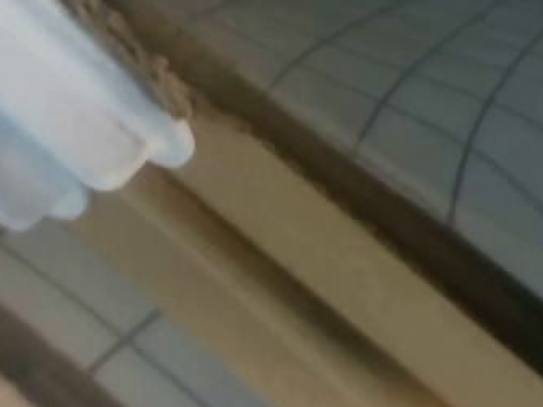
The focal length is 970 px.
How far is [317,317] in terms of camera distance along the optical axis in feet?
0.513

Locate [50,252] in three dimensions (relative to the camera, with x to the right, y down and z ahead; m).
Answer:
(-0.045, 0.010, 0.198)

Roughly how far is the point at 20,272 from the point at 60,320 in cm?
1.4

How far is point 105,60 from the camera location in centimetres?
13.8

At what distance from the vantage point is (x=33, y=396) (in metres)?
0.248

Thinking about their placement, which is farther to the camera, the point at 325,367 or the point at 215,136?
the point at 325,367

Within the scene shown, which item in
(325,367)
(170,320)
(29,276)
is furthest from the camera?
(29,276)

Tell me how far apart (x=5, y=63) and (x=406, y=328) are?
69 mm

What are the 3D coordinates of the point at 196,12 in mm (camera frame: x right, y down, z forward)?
(-10, -25, 131)

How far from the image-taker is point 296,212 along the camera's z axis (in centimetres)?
14.4

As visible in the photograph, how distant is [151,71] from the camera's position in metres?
0.139

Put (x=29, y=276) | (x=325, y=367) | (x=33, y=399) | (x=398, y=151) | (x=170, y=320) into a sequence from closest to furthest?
(x=398, y=151) < (x=325, y=367) < (x=170, y=320) < (x=29, y=276) < (x=33, y=399)

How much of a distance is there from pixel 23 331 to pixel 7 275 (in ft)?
0.066

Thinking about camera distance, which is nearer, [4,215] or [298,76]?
[298,76]

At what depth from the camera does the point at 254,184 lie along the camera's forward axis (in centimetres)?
14.5

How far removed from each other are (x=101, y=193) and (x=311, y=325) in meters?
0.044

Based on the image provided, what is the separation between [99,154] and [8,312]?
0.336ft

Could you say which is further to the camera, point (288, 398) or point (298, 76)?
point (288, 398)

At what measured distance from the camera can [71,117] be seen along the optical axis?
138 mm

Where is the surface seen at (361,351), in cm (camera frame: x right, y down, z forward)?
(1.4, 2.4, 15.5)

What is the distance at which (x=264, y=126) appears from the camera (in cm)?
13.7

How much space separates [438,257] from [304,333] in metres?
0.037

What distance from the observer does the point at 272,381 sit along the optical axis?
0.178m
